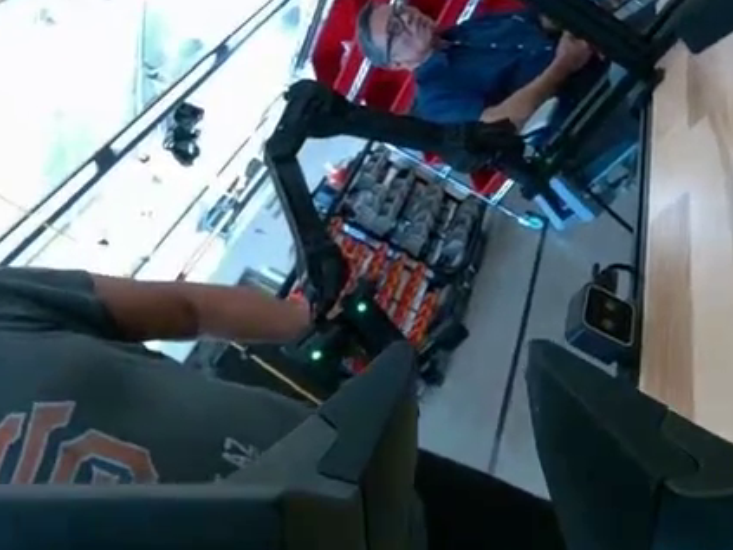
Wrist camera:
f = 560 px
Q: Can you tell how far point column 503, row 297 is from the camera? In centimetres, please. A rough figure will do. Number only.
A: 318
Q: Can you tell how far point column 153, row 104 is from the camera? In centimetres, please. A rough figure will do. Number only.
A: 336
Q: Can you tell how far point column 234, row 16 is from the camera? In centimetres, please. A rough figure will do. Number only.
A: 365
